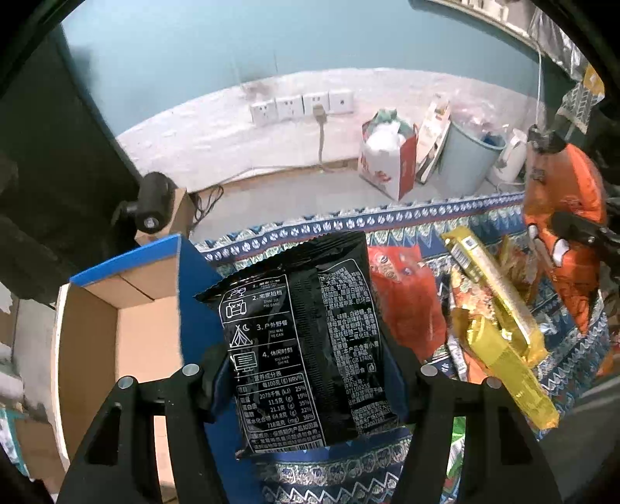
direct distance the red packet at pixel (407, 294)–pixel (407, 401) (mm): 161
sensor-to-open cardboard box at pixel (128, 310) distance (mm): 292
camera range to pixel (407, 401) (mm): 64
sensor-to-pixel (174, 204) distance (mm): 760
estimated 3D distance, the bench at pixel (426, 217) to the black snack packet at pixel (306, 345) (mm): 284
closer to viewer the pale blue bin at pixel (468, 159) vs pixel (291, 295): pixel (291, 295)
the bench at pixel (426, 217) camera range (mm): 301
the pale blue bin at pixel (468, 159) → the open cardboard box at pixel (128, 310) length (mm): 1017
